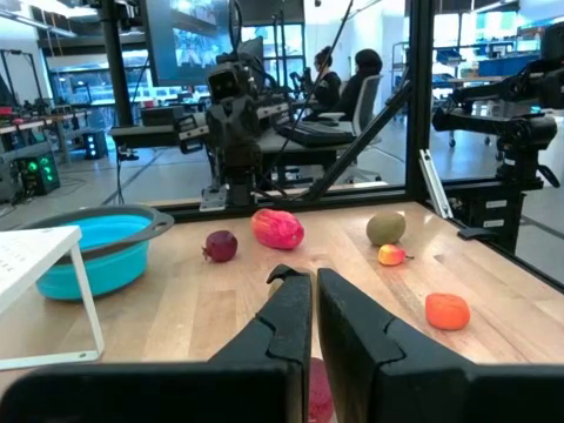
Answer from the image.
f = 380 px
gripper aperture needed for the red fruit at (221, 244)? Something like 4.5 cm.
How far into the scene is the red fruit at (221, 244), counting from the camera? About 56.1 cm from the camera.
